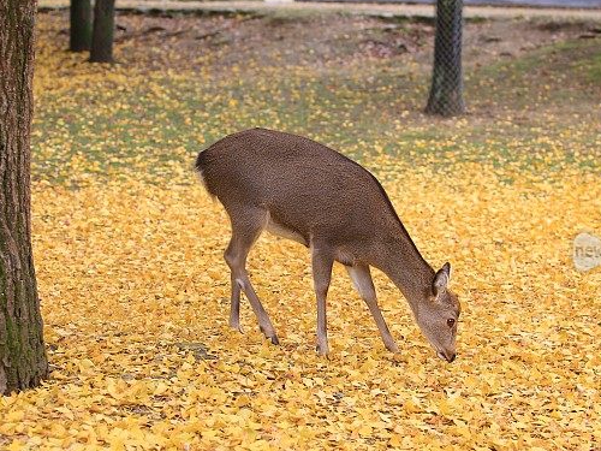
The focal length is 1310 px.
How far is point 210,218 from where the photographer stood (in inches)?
528

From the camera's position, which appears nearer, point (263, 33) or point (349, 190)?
point (349, 190)

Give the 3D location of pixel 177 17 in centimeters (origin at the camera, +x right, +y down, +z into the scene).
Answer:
(-237, -400, 2548)

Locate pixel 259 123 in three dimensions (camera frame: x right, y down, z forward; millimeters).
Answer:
(-583, -1439, 18576)

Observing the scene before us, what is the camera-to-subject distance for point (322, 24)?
956 inches

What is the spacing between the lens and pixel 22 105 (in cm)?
700

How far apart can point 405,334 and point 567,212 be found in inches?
193

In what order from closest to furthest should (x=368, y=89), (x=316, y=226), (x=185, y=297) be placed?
(x=316, y=226), (x=185, y=297), (x=368, y=89)

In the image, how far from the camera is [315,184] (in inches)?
336

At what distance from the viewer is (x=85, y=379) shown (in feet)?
24.5

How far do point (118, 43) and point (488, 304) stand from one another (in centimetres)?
1538

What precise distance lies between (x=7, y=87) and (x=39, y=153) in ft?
32.9

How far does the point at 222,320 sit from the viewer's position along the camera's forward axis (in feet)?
31.0

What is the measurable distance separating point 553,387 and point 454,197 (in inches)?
249

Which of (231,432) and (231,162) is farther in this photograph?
(231,162)

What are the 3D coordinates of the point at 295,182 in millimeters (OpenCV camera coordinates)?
(-35, -282, 8572)

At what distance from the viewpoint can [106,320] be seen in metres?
9.12

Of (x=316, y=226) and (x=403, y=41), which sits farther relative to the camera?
(x=403, y=41)

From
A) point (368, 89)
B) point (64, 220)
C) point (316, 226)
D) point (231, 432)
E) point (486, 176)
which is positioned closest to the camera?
point (231, 432)

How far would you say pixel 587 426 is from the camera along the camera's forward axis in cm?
758

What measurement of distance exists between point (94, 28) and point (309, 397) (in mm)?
15685

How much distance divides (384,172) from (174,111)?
464 centimetres

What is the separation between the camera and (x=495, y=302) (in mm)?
10291
